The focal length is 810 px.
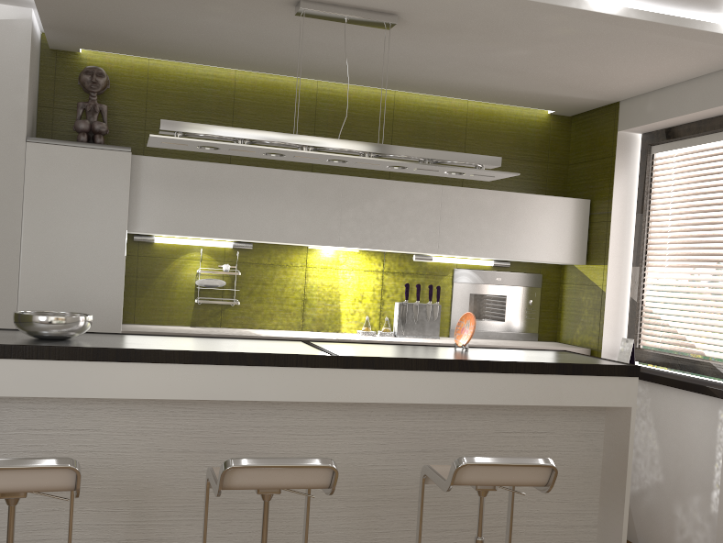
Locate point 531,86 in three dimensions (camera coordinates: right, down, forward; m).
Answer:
(1.02, -1.11, 4.93)

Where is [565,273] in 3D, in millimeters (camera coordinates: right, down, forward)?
(1421, 17, 5669)

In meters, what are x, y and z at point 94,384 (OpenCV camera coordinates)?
(-1.03, 0.44, 3.11)

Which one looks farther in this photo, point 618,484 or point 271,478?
point 618,484

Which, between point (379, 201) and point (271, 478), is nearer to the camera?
point (271, 478)

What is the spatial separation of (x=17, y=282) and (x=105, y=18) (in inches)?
56.6

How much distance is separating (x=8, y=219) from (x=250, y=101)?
1626 mm

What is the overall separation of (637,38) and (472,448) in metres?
2.07

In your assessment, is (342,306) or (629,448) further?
(342,306)

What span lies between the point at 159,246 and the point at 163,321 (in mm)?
459

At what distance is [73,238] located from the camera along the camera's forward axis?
435 cm

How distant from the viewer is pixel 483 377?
3.58m

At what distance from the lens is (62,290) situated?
14.2 feet

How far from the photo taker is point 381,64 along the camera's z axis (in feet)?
15.2

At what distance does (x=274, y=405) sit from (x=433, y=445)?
0.78 meters

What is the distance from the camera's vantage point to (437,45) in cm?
418

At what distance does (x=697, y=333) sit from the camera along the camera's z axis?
4643 mm

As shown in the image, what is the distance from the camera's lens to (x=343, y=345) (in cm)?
392

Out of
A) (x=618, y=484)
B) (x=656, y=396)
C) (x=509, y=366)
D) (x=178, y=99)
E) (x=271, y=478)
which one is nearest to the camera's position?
(x=271, y=478)

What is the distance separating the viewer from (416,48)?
168 inches

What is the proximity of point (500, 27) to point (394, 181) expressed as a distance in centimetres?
139

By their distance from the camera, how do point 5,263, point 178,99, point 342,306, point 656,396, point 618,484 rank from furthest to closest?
point 342,306 → point 178,99 → point 656,396 → point 5,263 → point 618,484

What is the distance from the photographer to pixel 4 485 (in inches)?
97.3
